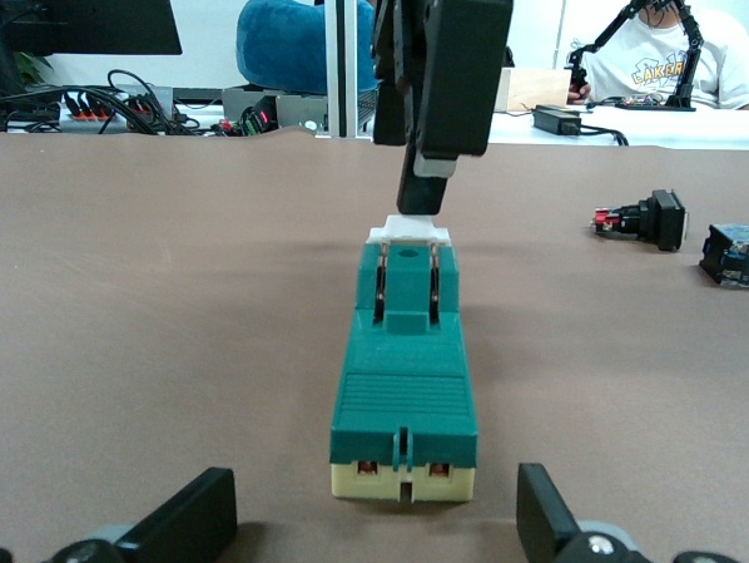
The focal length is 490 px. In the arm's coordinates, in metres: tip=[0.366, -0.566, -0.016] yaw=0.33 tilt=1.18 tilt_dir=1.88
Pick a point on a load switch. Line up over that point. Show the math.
Load switch: pixel (403, 375)
Spot straight below the gripper: (374, 488)
Offset right in the picture ~ 0.009 m
Offset up in the picture ~ 0.014 m
Picture right, in the arm's axes = (cos(yaw), sin(yaw)) = (cos(0.33), sin(0.33)) = (0.946, 0.324)
Picture up, in the arm's axes = (-sin(yaw), cos(yaw)) = (-0.324, 0.946)
Move = offset right * picture right + offset up * picture up = 0.009 * (0.946, 0.324) + 0.014 * (-0.324, 0.946) = (0.004, 0.016) m
Goal = tip + move = (0.366, -0.566) + (0.004, 0.016) = (0.370, -0.550) m
Distance to move = sqrt(0.004**2 + 0.016**2) = 0.016 m
Lined up before moving (within 0.02 m)? 0.016 < 0.02, so yes
